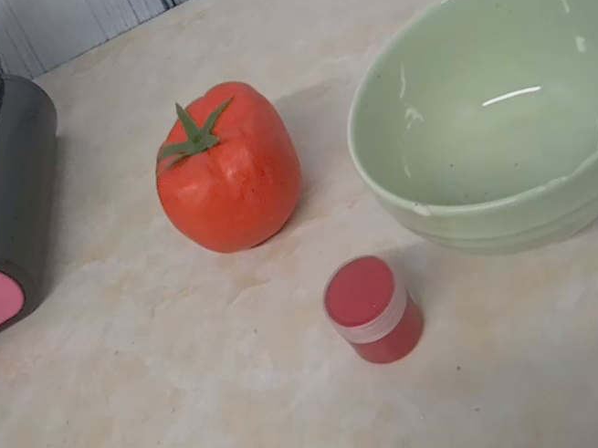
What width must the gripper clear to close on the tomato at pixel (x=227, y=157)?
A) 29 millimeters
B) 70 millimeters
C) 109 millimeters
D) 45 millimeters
B
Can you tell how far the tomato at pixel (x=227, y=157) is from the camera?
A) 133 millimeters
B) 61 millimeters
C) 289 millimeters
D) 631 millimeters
C
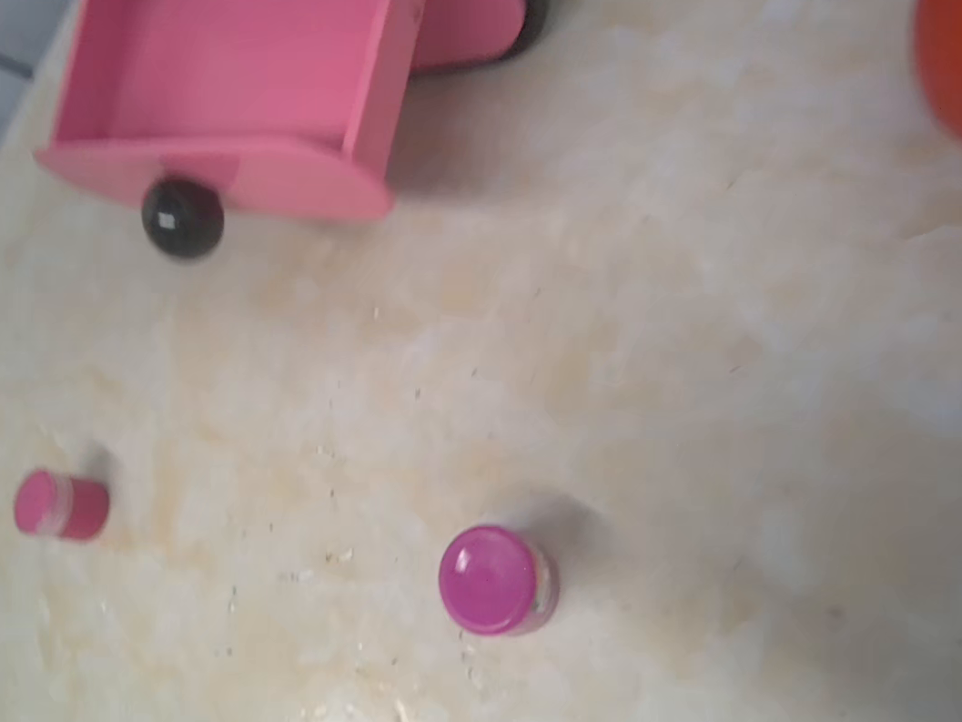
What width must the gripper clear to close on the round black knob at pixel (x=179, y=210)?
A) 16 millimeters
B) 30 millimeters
B
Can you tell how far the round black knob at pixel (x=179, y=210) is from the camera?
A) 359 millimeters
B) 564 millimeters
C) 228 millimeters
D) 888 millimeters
C
